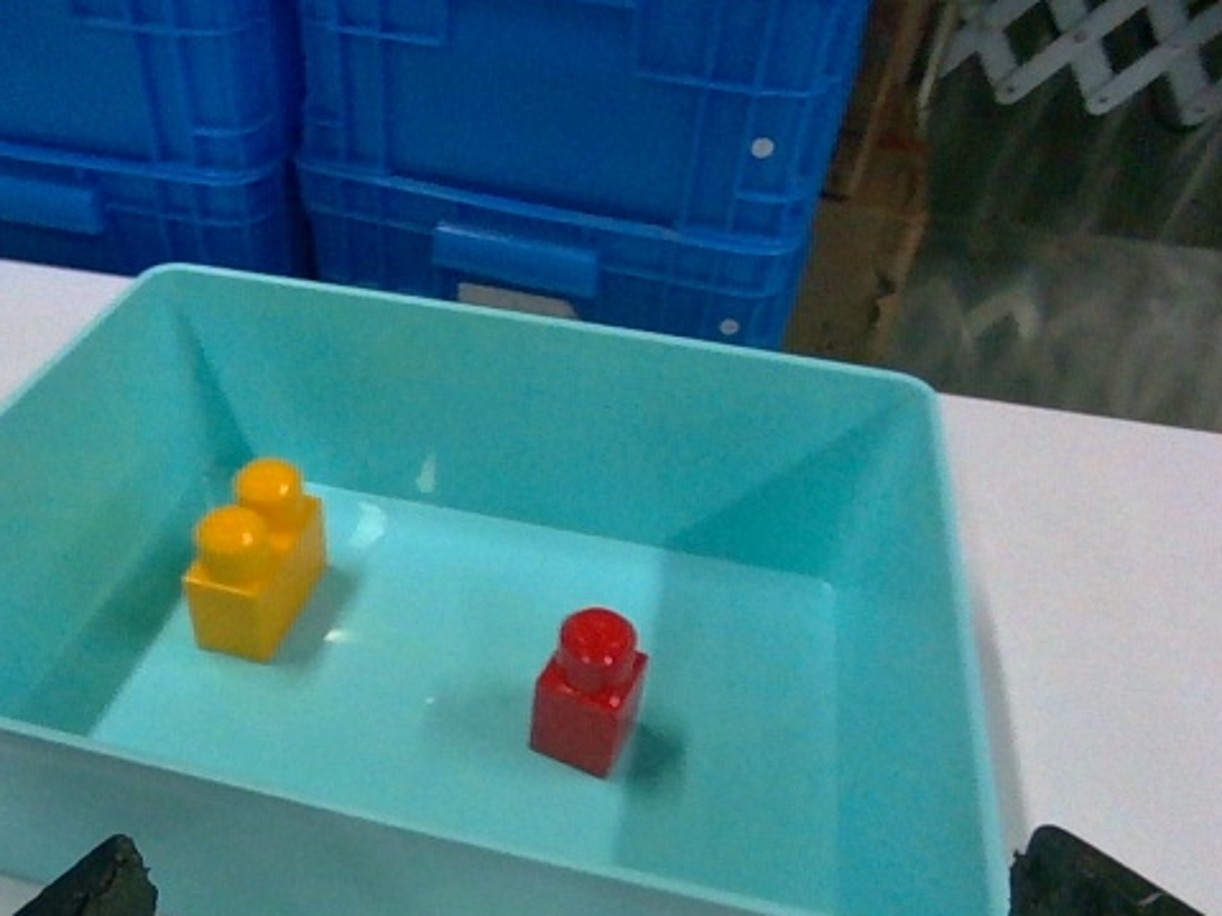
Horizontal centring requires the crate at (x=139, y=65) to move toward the right.
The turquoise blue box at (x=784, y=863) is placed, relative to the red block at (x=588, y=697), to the right in this shot.
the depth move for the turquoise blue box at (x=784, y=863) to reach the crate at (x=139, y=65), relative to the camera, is farther
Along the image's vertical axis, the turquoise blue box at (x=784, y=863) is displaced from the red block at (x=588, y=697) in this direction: down.
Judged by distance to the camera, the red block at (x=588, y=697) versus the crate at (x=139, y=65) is closer.
